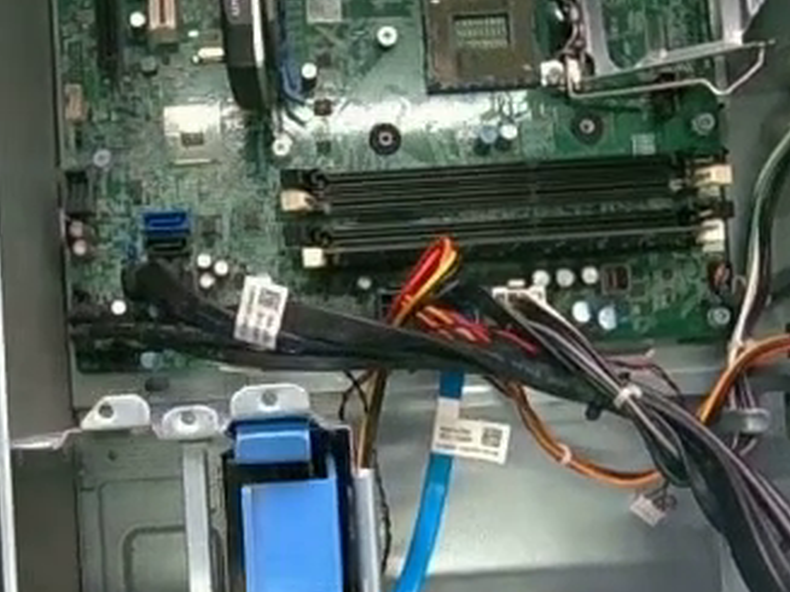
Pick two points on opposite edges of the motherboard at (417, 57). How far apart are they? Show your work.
Physical size: about 22.4 cm
Opposite edges: (61, 57), (677, 57)
Apparent size = 677 - 61 = 616 px
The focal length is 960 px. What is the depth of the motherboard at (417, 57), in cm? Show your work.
Depth = focal length * physical size / apparent size = 960 * 22.4 / 616 = 34.9 cm
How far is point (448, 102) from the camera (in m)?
0.36
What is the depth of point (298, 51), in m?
0.36
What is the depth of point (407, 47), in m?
0.36
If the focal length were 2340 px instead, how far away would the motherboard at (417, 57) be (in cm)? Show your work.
Depth = focal length * physical size / apparent size = 2340 * 22.4 / 616 = 85.1 cm
